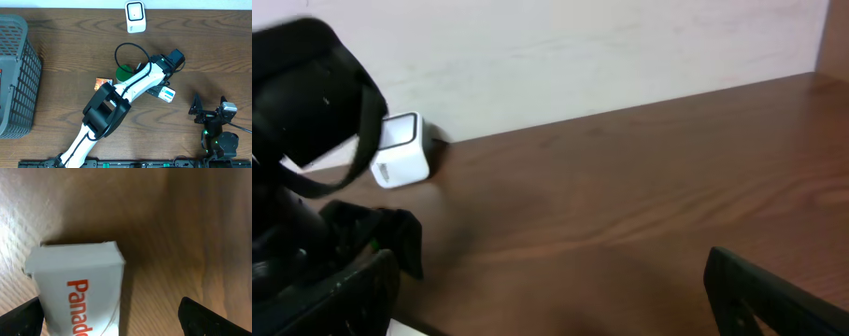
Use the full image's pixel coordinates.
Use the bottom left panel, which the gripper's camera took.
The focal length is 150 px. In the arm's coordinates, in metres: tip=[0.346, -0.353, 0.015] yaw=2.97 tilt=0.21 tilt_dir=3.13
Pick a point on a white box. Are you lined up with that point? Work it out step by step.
White box: pixel (76, 275)
Where the gripper would land: (109, 305)
Error right in the picture ≈ -0.018 m
Error up in the picture ≈ 0.027 m
Picture right, in the arm's axes = (cos(yaw), sin(yaw)) = (cos(2.97), sin(2.97)) = (-0.985, 0.171)
Picture up, in the arm's axes = (-sin(yaw), cos(yaw)) = (-0.171, -0.985)
Move = error right · picture right + error up · picture up = -0.018 · (-0.985, 0.171) + 0.027 · (-0.171, -0.985) = (0.013, -0.030) m
New position = tip + move = (0.346, -0.353) + (0.013, -0.030) = (0.359, -0.383) m
Distance to move = √(0.013² + (-0.030)²) = 0.033 m
Lined up (within 0.02 m)? 0.033 ≥ 0.02, so no
